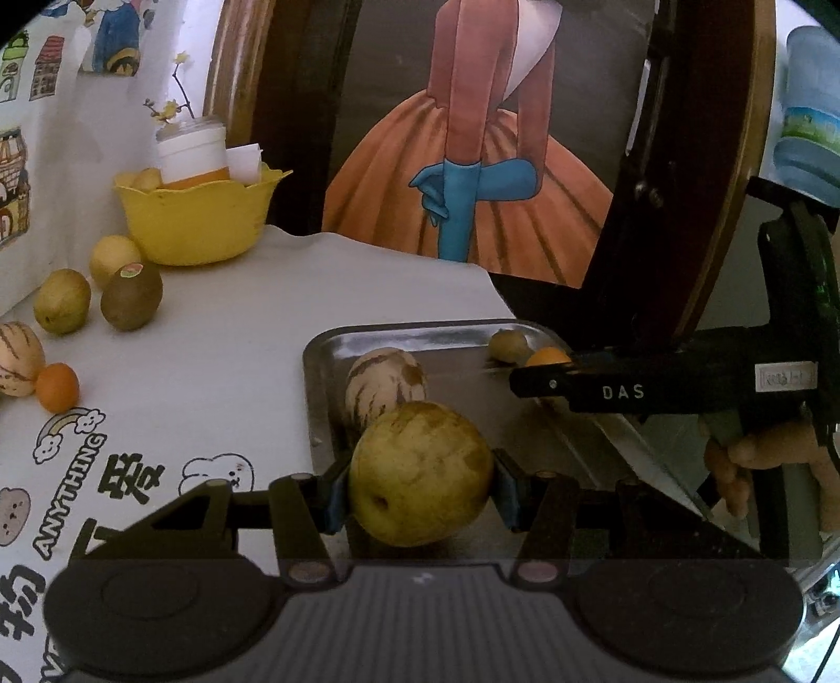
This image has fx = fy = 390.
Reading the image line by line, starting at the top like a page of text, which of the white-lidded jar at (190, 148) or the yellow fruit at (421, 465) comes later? The yellow fruit
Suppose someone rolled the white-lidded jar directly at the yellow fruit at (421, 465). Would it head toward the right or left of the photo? Right
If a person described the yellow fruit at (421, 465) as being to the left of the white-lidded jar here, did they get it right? No
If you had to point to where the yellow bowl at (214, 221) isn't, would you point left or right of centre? Right
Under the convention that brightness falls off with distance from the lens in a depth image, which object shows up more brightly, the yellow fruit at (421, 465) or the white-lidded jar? The yellow fruit
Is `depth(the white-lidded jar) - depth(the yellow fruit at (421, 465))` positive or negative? Positive
